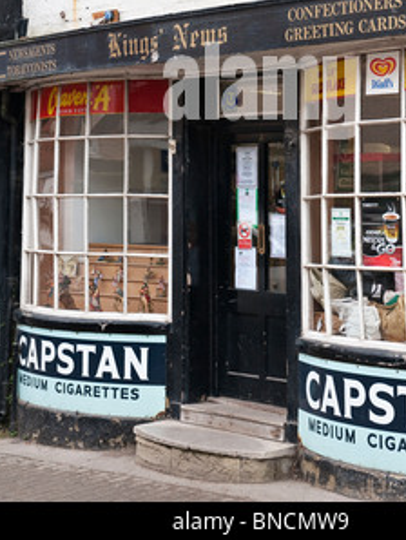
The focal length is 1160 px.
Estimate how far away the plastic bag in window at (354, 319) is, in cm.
777.3
